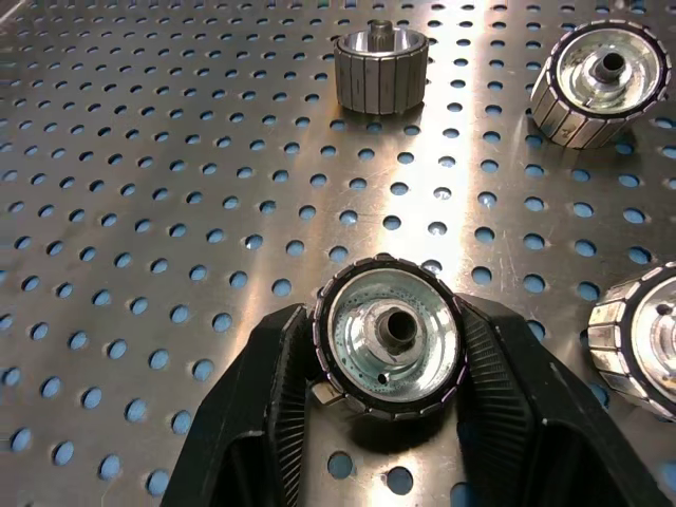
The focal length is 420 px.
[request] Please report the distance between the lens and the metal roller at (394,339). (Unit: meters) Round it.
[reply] 0.09 meters or so.
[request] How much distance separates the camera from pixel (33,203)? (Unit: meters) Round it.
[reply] Pixel (33,203) sits about 0.17 meters away.
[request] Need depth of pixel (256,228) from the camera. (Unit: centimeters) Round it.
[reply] About 15 centimeters.
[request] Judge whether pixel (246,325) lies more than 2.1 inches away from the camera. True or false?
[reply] True
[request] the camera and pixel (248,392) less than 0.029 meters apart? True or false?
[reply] False
